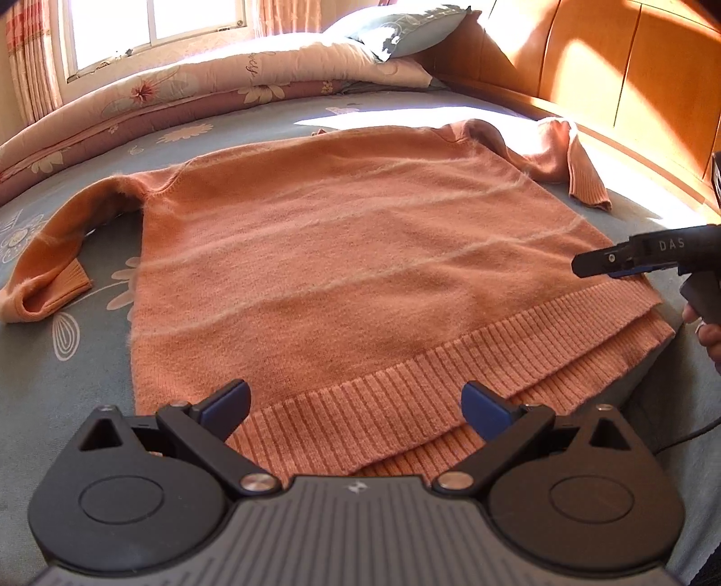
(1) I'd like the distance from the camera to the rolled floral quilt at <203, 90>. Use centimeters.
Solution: 74.6 cm
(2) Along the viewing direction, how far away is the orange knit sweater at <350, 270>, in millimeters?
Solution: 259 mm
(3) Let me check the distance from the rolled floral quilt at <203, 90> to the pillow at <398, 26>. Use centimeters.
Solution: 63.7 cm
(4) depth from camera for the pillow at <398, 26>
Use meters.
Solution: 0.795 m
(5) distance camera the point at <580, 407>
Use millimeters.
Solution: 173 mm
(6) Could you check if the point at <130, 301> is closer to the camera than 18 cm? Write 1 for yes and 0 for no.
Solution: 0
